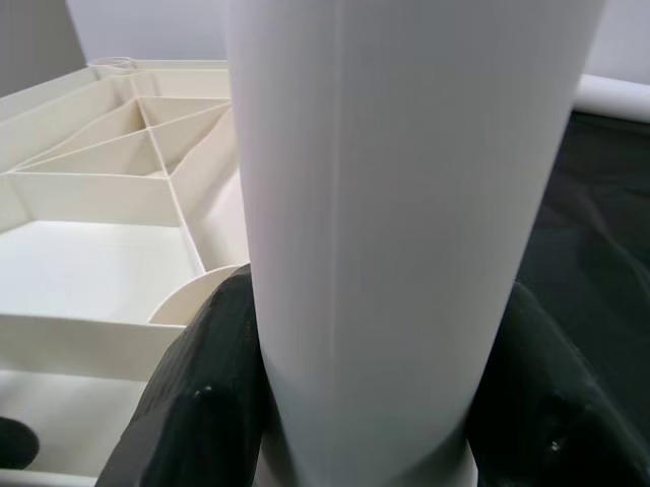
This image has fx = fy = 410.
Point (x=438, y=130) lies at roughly 0.047 metres from the camera.
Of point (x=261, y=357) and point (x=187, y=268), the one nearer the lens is point (x=261, y=357).
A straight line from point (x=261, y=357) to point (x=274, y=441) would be 0.014 metres long.
